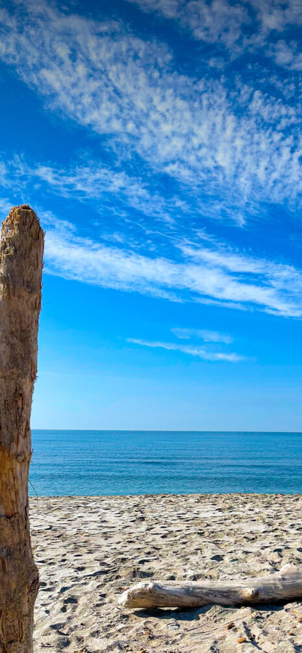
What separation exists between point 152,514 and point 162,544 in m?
4.64

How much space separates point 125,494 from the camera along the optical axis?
2815cm

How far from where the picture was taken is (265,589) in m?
6.88

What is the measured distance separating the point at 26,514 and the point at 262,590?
14.7ft

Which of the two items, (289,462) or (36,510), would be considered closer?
(36,510)

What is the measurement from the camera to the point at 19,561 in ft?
12.3

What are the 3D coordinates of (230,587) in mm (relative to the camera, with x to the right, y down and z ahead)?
(1101, 3619, 7011)

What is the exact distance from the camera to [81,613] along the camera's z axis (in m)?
6.97

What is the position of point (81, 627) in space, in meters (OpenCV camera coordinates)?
(-0.90, 3.88, 6.49)

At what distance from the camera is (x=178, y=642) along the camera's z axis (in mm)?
5858

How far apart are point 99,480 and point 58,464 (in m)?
15.2

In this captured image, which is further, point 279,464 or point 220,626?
point 279,464

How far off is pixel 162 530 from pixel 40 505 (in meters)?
7.62

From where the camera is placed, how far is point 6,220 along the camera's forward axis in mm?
4113

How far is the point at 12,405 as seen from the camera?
152 inches

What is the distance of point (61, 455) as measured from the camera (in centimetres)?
6240

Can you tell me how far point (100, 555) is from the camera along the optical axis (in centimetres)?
1003

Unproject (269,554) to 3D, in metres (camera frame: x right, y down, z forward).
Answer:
(2.23, 4.34, 9.67)

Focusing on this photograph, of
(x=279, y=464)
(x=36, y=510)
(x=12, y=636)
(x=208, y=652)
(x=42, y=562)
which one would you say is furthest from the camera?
(x=279, y=464)

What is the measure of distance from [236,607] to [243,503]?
455 inches

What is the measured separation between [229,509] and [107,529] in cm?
505

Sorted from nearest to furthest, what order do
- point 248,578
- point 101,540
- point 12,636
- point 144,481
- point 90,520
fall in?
point 12,636
point 248,578
point 101,540
point 90,520
point 144,481

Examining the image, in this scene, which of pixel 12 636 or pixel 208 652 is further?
pixel 208 652
